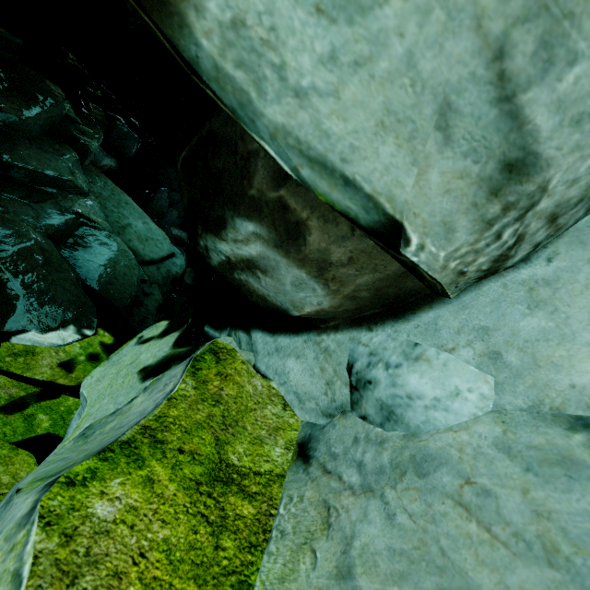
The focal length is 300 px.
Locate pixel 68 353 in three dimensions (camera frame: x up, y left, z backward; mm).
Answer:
(-1306, 5050, -6582)

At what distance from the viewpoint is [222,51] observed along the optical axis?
0.55m

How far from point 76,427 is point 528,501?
3147 millimetres

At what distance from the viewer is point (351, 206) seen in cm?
64

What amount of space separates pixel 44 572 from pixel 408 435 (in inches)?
40.5

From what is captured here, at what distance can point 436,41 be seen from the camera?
469 mm

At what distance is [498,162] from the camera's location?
560 millimetres

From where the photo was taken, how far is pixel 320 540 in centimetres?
93

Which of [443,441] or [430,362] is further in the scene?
[430,362]

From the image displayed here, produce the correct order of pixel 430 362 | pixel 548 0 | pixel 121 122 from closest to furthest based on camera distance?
pixel 548 0, pixel 430 362, pixel 121 122

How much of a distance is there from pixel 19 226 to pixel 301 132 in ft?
34.2

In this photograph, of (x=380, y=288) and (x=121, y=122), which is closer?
(x=380, y=288)

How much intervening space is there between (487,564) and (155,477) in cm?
95

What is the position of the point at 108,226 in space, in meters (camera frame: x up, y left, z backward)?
(2.53, 6.87, -10.86)

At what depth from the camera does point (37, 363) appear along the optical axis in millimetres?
6035

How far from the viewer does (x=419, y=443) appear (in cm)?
97

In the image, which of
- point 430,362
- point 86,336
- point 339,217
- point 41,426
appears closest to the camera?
point 339,217

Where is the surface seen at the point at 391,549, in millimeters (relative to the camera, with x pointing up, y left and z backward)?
(-707, -267, -818)

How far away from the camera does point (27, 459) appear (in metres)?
4.04

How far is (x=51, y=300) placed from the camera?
6.98 metres

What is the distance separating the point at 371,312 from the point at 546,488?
720 mm

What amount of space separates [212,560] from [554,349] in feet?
3.83

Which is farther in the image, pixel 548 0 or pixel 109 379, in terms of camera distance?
pixel 109 379
